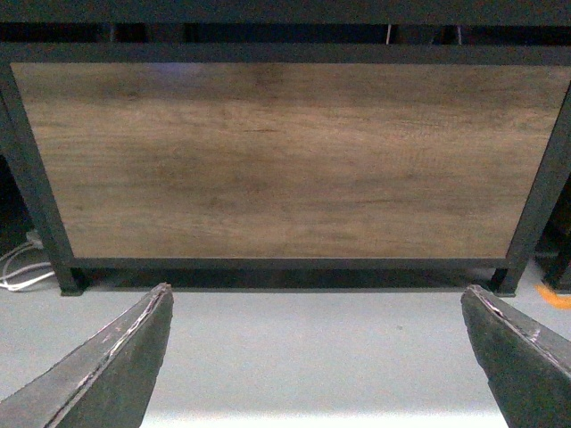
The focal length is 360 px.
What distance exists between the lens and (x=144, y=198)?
67.9 centimetres

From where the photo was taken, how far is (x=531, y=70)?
0.563 m

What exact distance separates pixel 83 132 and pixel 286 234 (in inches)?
16.30

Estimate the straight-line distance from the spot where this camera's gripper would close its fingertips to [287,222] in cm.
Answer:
61.2

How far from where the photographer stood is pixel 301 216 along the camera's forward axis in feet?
2.309

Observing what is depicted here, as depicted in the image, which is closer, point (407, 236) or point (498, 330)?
point (498, 330)

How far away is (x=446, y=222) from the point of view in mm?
715

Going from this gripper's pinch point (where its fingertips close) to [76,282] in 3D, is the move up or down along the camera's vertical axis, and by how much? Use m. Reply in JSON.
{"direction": "down", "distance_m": 0.123}

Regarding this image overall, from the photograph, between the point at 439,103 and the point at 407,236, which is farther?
the point at 407,236

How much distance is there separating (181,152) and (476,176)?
545 mm

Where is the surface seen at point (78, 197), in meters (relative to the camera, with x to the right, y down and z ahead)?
(-0.397, -0.040, 0.678)

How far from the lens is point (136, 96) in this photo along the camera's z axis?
1.889 ft

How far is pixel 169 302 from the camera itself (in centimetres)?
9.8

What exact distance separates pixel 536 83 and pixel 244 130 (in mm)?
484

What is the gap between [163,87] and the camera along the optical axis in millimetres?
569

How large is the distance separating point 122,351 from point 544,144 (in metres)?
0.761

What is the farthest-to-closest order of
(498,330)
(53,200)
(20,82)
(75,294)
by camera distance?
(75,294) → (53,200) → (20,82) → (498,330)

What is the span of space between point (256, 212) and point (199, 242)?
0.143 metres

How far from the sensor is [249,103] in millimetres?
584

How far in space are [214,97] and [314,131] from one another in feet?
0.574

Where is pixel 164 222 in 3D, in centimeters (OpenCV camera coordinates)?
(-24.2, 0.8, 70.9)

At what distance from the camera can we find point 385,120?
1.970ft

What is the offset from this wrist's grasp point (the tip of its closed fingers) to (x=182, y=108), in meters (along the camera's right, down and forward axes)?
(-0.179, -0.205, 0.487)

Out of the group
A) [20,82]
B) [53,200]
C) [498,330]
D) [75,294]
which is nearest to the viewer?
[498,330]

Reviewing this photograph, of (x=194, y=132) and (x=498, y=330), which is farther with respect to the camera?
(x=194, y=132)

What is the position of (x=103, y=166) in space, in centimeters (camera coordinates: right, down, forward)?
(-33.2, -9.5, 64.1)

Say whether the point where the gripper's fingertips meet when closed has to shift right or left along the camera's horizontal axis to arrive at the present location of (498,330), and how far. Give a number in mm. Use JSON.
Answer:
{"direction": "right", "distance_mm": 43}
